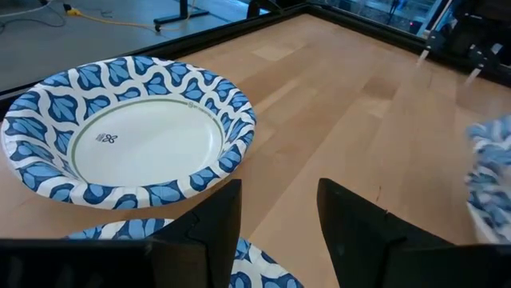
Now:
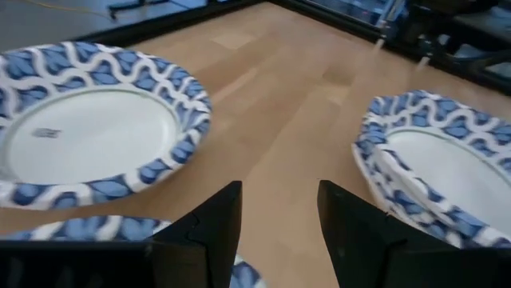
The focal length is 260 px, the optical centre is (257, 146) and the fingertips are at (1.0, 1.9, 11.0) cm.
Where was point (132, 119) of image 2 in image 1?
[180, 128]
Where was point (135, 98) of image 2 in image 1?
[183, 107]
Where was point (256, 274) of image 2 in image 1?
[301, 285]
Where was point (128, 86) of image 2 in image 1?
[177, 96]
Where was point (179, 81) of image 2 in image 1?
[225, 92]
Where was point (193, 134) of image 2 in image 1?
[239, 145]
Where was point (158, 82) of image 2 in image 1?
[205, 93]
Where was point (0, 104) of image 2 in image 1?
[72, 111]
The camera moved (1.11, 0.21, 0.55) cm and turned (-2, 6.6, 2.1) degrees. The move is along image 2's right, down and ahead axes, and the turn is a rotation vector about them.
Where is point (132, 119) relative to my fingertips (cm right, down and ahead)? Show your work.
Same point in image 1: (180, 128)
Lens distortion: small, but the parallax is too slight for a reliable depth
Depth by eye ≈ 24.7 cm
Right of the camera = (x − centre x) × depth / focal length = (132 − 257) × 24.7 / 260 = -11.9 cm
Down from the camera = (y − centre y) × depth / focal length = (119 − 146) × 24.7 / 260 = -2.6 cm
From the fingertips = (right, down, depth) − fingertips = (-11.9, -2.6, 24.7) − (1.0, 1.9, 11.0) = (-12.9, -4.5, 13.7) cm
Would the fingertips close on that exact spot? no
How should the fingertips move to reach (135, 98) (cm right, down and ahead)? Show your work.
Same point in image 1: (183, 107)
Lens distortion: small, but the parallax is too slight for a reliable depth
Depth by eye ≈ 26.1 cm
Right of the camera ≈ -12.4 cm
Down from the camera ≈ -4.9 cm
From the fingertips = (right, down, depth) − fingertips = (-12.4, -4.9, 26.1) − (1.0, 1.9, 11.0) = (-13.4, -6.8, 15.1) cm
Would the fingertips close on that exact spot? no
